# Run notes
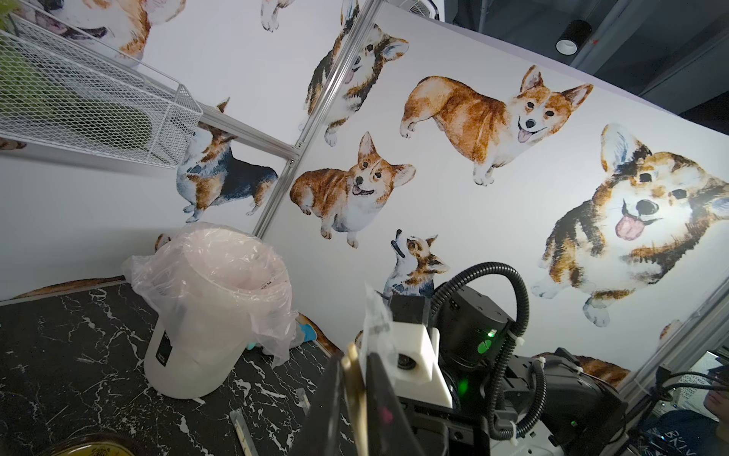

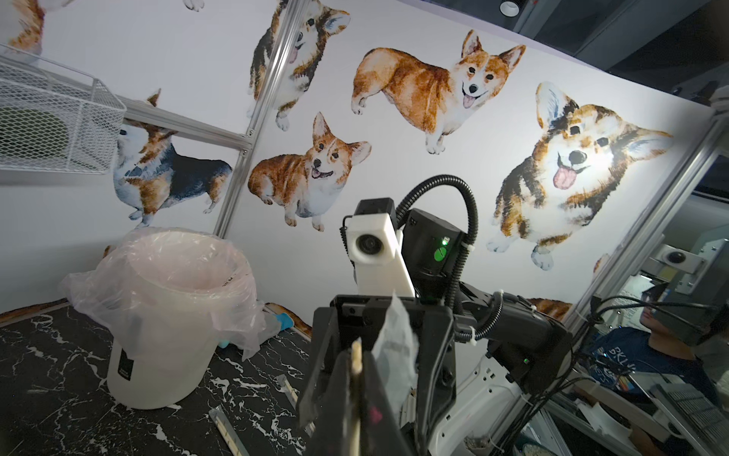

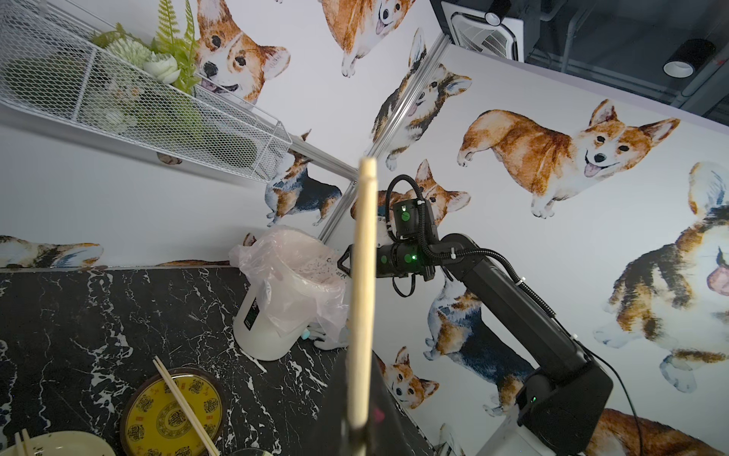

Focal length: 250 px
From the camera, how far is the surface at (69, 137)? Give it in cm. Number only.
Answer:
44.4
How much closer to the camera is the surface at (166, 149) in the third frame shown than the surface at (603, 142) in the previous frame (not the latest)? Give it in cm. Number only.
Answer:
16.0
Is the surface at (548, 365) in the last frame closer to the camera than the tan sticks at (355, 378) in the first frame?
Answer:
no
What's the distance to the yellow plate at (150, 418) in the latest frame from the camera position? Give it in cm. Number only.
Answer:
39.8
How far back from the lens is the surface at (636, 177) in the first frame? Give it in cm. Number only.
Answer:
55.4
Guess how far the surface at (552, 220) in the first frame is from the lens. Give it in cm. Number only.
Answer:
61.2
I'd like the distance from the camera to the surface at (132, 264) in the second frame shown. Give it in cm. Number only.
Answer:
37.9
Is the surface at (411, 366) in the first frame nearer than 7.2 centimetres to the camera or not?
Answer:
no
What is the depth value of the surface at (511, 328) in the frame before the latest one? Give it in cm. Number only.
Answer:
37.5
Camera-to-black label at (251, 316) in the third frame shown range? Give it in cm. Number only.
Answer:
55.8
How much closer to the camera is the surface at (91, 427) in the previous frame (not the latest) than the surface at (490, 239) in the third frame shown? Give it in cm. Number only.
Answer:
33.6
